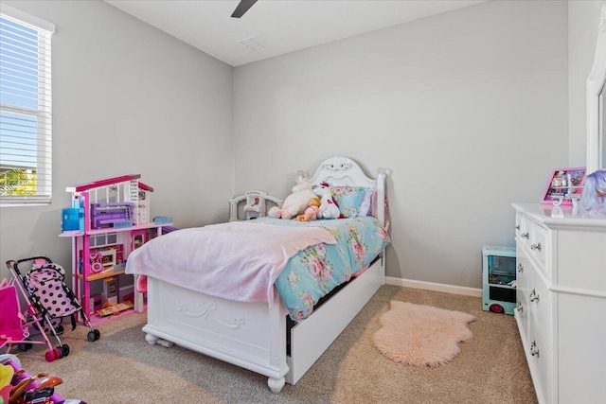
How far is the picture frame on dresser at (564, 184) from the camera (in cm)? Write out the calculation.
Opposite edges: (541, 202), (585, 168)
True span ~ 40.2 cm
Apparent span = sqrt((585 - 541)**2 + (202 - 168)**2) = 56 px
Focal length ~ 300 px
Distance = focal length * true span / apparent span = 300 * 40.2 / 56 = 215.4 cm
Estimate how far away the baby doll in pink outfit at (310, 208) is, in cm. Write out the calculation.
Opposite edges: (318, 197), (299, 221)
True span ~ 30.0 cm
Apparent span = sqrt((318 - 299)**2 + (221 - 197)**2) = 31 px
Distance = focal length * true span / apparent span = 300 * 30.0 / 31 = 290.3 cm
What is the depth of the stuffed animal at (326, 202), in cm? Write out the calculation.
Opposite edges: (324, 182), (329, 219)
True span ~ 38.0 cm
Apparent span = sqrt((329 - 324)**2 + (219 - 182)**2) = 37 px
Distance = focal length * true span / apparent span = 300 * 38.0 / 37 = 308.1 cm
